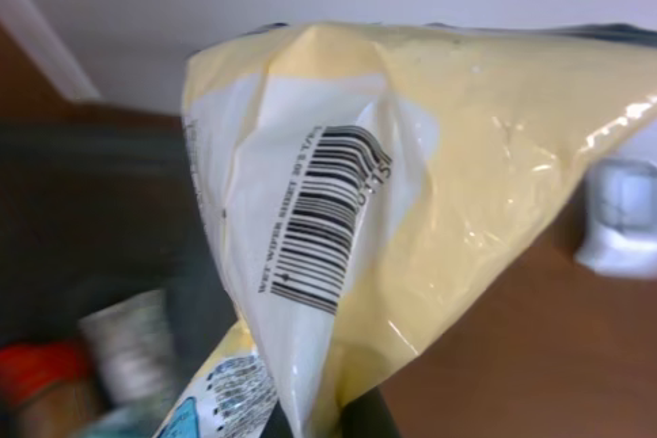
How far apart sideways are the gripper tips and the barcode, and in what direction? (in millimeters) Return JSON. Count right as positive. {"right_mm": -3}
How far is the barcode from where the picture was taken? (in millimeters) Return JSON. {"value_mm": 76}
